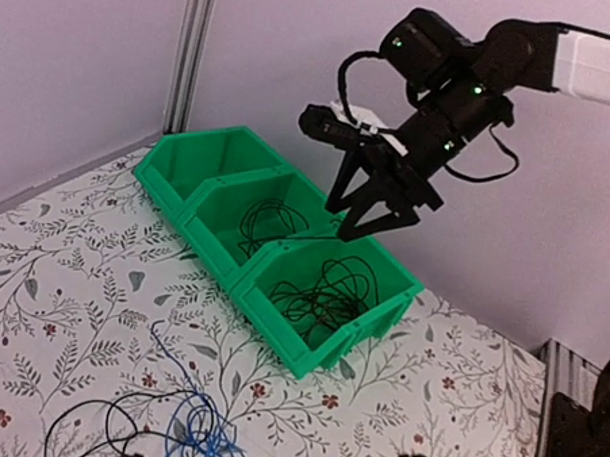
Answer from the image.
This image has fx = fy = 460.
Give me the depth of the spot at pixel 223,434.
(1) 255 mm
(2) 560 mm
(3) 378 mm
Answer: 3
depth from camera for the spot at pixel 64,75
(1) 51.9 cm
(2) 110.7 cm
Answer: 1
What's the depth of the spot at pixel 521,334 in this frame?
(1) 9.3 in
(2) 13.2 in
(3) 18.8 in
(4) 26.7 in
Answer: 4
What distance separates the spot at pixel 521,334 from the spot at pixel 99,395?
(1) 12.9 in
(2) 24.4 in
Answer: 2
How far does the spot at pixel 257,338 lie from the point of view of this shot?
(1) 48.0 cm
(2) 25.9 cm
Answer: 1
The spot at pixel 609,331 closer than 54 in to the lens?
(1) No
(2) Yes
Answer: 2
